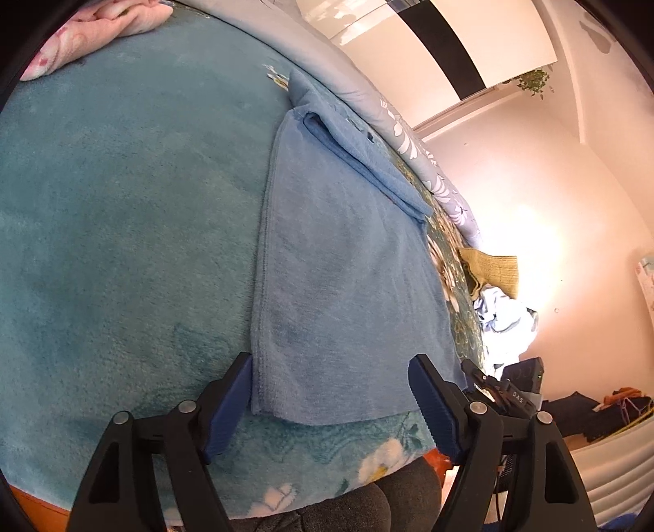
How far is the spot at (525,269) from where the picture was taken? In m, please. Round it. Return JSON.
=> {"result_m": 1.77}
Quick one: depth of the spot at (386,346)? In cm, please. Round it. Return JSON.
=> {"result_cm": 22}
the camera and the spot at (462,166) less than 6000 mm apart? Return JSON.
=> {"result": true}
